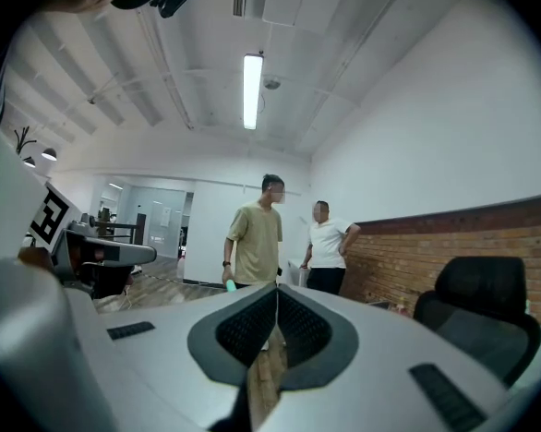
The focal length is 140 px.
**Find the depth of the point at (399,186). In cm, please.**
about 91.7 centimeters

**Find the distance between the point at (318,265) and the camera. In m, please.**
about 1.374 meters

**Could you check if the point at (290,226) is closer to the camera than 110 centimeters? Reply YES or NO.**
NO

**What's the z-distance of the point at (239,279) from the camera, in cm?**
about 105.9 centimeters

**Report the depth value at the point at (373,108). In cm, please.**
about 113.8 centimeters

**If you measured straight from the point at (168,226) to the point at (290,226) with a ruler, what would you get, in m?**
about 3.832 meters

